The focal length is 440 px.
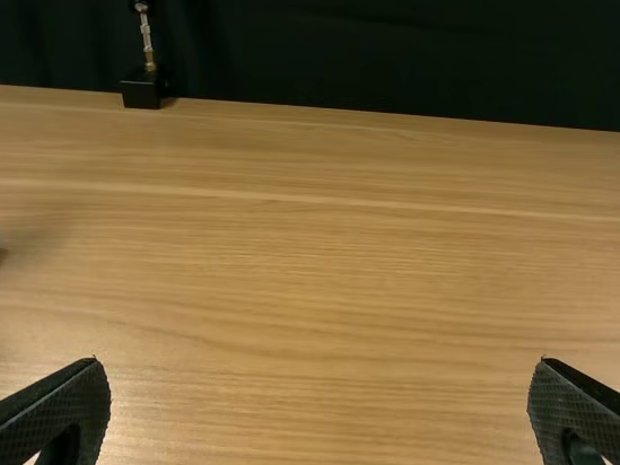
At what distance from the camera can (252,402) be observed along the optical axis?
0.818 ft

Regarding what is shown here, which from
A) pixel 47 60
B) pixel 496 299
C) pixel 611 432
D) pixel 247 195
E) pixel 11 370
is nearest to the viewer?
pixel 611 432

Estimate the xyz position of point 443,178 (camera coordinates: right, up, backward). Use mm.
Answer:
(143, 58, -466)

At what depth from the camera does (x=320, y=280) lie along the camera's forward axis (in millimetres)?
331

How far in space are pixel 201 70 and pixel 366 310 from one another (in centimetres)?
54.2

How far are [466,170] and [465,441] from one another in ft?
1.05

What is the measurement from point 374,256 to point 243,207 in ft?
0.42

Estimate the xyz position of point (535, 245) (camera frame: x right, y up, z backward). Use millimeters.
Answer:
(200, -11, -383)

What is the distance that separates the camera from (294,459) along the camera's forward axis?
22.6cm

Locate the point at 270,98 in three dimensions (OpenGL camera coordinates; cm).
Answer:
(-6.4, 21.9, -71.4)

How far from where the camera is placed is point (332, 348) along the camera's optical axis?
0.926 ft

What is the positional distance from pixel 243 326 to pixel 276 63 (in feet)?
1.67

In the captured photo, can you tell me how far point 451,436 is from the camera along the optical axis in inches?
9.47

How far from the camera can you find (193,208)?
395 millimetres

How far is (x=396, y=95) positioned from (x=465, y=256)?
0.41 metres

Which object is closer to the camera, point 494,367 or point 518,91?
point 494,367

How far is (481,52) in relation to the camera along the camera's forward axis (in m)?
0.65

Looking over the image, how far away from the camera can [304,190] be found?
43.0cm

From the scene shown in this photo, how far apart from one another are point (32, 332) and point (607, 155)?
0.63m

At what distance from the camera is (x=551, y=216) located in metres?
0.42

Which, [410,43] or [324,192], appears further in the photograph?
[410,43]

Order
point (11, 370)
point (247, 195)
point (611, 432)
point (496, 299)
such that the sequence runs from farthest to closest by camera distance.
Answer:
point (247, 195)
point (496, 299)
point (11, 370)
point (611, 432)

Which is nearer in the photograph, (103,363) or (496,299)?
(103,363)
